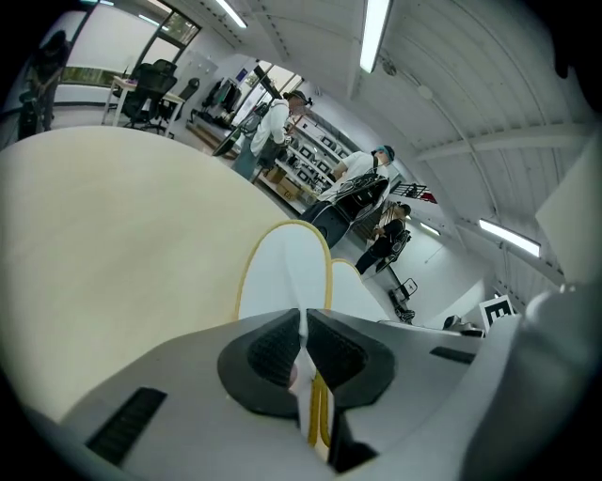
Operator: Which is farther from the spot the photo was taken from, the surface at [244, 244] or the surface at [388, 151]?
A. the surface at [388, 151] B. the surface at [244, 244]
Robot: A
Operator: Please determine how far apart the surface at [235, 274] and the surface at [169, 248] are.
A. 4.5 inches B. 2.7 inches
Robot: A
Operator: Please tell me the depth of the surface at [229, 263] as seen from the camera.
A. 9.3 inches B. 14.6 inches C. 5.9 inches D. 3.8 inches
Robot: A
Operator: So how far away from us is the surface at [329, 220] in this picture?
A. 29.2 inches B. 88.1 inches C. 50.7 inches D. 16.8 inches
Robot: C
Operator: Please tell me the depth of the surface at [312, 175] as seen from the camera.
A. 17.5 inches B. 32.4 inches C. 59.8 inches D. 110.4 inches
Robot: D
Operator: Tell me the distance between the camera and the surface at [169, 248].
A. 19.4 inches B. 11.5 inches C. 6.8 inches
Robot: C
